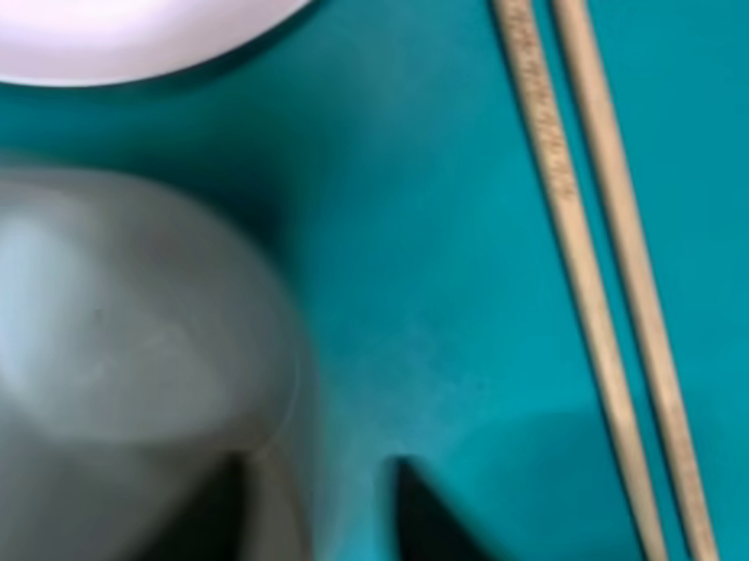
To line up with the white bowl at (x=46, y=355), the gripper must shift left.
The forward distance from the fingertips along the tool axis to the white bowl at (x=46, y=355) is 5 cm.
